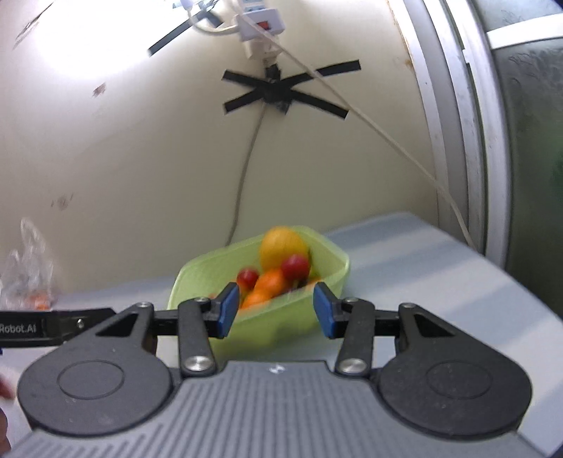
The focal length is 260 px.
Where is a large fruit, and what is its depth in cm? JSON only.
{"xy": [282, 242], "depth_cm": 29.3}
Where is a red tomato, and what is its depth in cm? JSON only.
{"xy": [296, 267], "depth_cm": 25.7}
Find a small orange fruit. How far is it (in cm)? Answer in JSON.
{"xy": [272, 282], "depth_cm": 26.2}
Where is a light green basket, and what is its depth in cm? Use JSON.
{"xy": [288, 317], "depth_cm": 20.1}
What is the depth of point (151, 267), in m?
0.476
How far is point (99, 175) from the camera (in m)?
0.415
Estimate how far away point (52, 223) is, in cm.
44.8
